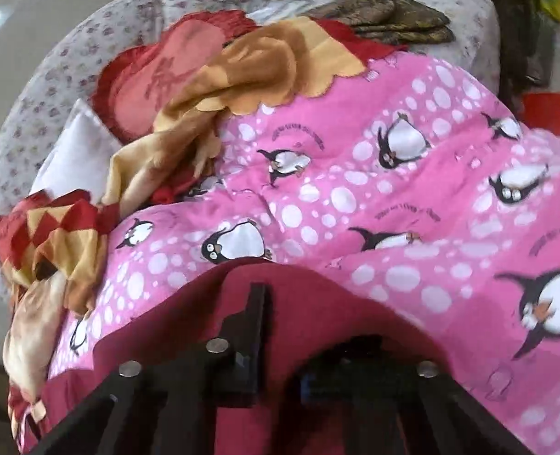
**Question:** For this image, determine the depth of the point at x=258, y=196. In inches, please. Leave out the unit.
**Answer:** 10.5

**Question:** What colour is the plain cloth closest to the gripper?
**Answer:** The plain cloth closest to the gripper is dark red.

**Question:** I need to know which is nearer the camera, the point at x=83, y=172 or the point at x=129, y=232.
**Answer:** point at x=129, y=232

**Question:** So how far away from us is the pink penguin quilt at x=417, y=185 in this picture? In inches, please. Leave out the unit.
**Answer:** 8.2

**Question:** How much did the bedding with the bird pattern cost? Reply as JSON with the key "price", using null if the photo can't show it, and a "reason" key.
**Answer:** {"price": null, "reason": "The photo does not show what the bedding cost."}

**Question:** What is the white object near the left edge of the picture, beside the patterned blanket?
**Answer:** A white pillow or cushion

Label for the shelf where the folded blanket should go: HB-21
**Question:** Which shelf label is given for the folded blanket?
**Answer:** The folded blanket should go to the shelf labelled HB-21.

